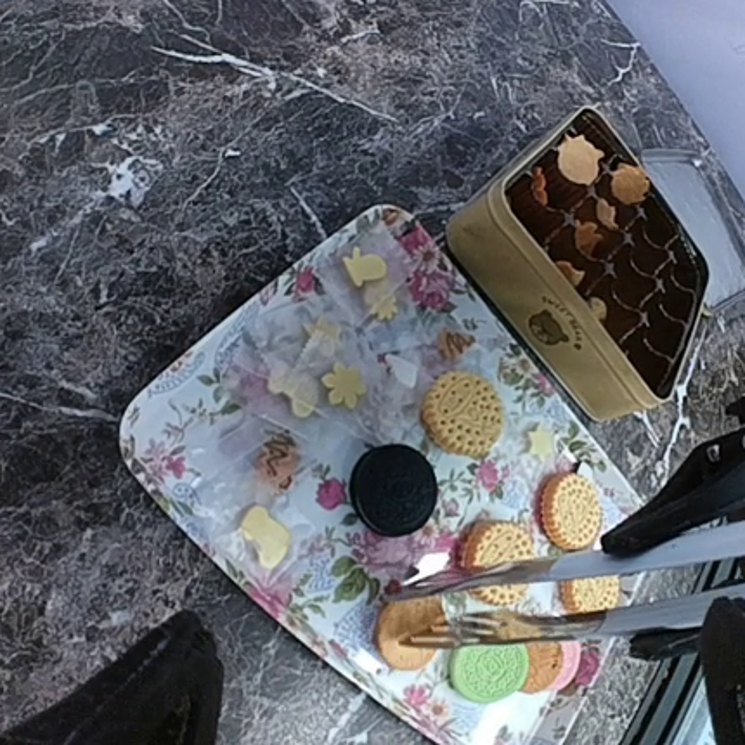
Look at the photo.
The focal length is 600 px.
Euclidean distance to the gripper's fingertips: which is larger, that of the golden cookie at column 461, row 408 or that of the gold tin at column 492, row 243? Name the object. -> the gold tin
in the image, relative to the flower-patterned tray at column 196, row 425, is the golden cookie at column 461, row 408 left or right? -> right
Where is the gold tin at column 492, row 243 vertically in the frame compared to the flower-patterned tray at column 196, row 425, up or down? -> up
